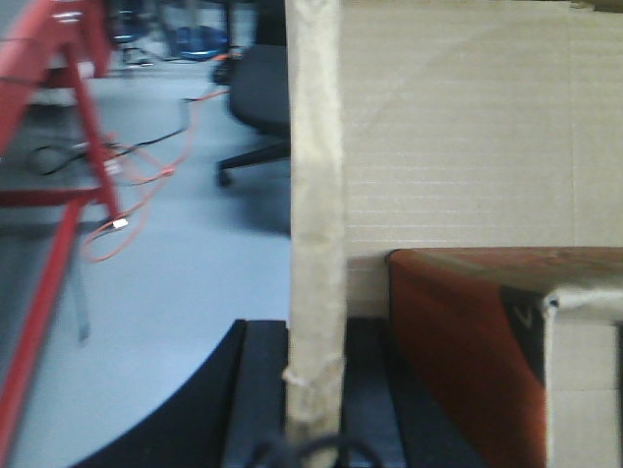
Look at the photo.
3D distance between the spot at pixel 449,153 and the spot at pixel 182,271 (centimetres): 137.3
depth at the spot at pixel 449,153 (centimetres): 25.5
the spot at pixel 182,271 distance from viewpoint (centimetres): 153.1
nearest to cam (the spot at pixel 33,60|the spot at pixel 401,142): spot at pixel 401,142
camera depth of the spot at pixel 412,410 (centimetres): 8.1
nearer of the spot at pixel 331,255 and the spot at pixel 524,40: spot at pixel 331,255
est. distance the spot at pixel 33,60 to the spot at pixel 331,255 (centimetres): 110.1
